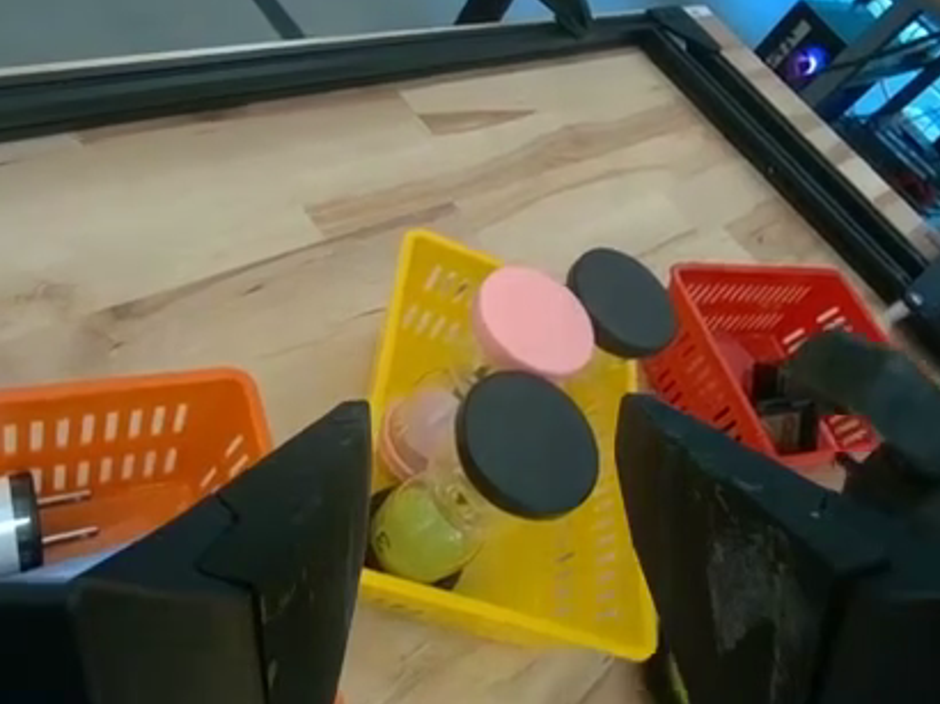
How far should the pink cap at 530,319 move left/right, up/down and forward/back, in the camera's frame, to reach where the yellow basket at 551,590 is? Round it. right: 0.01 m, down: 0.11 m and forward: 0.05 m
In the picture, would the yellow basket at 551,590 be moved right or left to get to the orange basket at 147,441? left
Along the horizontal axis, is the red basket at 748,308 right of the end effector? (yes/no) yes
